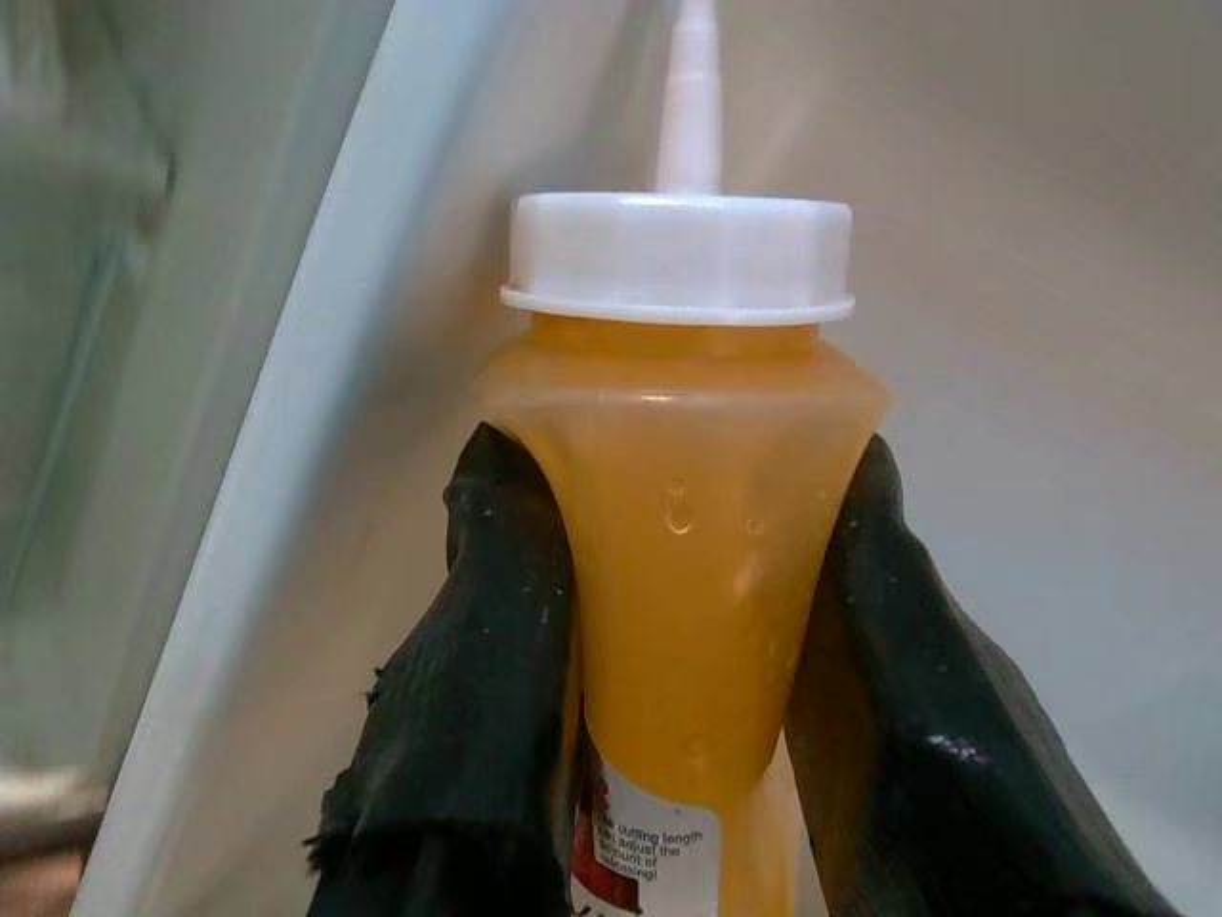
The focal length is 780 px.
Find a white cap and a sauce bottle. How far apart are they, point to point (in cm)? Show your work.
White cap: at (684, 253), depth: about 6.9 cm
Sauce bottle: at (680, 402), depth: about 6.3 cm
Gap in the image plane: about 1.4 cm
Depth gap = 6.9 - 6.3 = 0.6 cm
Total distance = sqrt(gap in the image plane^2 + depth gap^2) = sqrt(1.4^2 + 0.6^2) = 1.5 cm
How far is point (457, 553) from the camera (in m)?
0.067
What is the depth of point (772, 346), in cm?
7.2
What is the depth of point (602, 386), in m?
0.065
